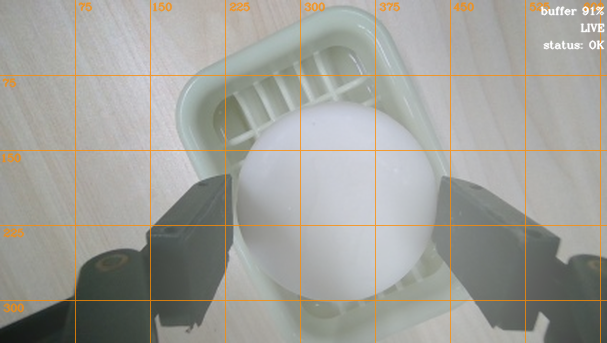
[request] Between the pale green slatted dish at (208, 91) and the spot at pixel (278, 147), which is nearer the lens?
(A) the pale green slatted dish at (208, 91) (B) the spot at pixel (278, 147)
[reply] (B) the spot at pixel (278, 147)
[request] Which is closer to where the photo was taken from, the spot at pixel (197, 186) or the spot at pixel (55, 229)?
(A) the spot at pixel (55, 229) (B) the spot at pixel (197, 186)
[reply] (B) the spot at pixel (197, 186)
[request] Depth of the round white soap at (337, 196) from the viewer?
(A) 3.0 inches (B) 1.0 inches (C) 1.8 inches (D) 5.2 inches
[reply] (A) 3.0 inches
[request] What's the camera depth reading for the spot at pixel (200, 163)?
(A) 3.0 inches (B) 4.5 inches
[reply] (B) 4.5 inches
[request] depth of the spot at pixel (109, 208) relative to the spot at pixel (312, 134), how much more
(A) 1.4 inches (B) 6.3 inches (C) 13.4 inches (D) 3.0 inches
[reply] (D) 3.0 inches
